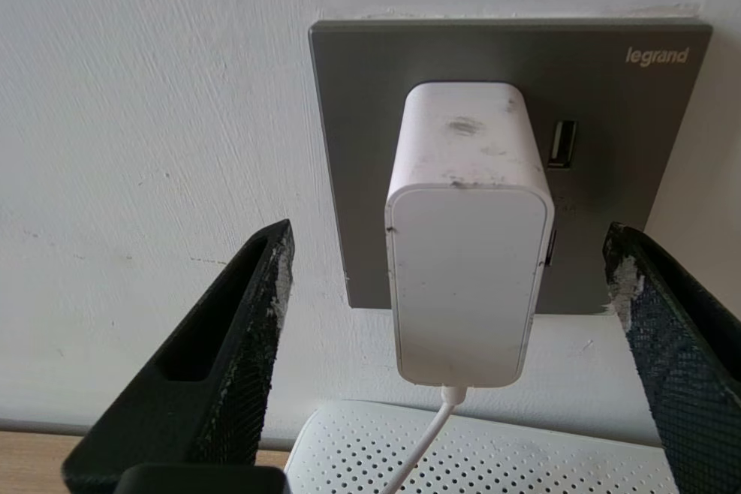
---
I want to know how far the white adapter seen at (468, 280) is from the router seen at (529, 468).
0.147 m

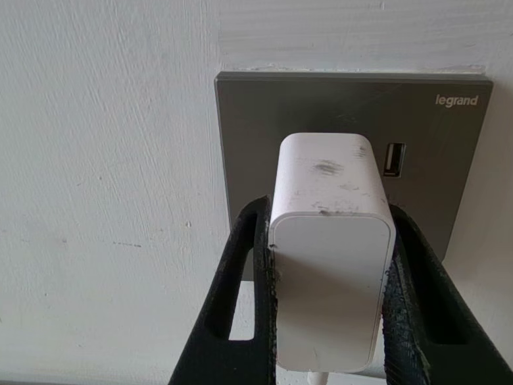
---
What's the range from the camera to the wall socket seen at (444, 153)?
0.139 m

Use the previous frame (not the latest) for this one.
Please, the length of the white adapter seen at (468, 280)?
0.068 m

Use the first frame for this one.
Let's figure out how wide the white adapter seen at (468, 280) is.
0.028 m

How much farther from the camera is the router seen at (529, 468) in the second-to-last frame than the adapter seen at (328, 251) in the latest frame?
0.099 m

